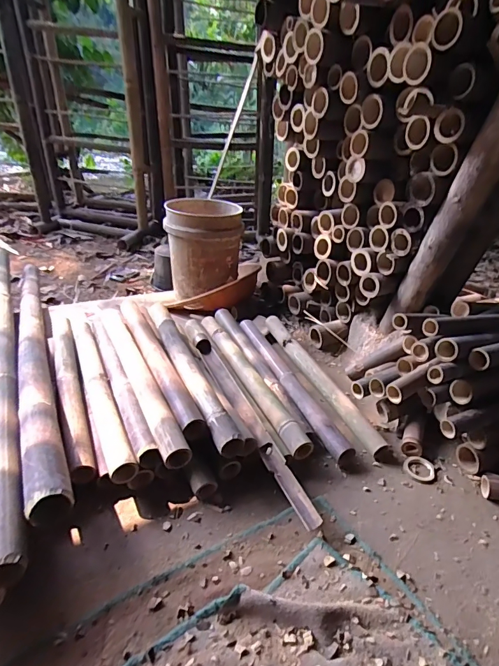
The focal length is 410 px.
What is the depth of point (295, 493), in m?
0.865
